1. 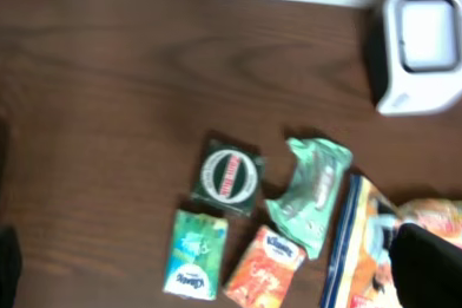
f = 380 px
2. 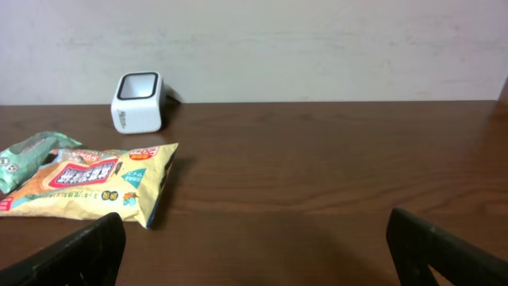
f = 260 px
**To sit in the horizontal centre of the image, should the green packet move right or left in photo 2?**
right

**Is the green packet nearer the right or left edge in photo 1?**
right

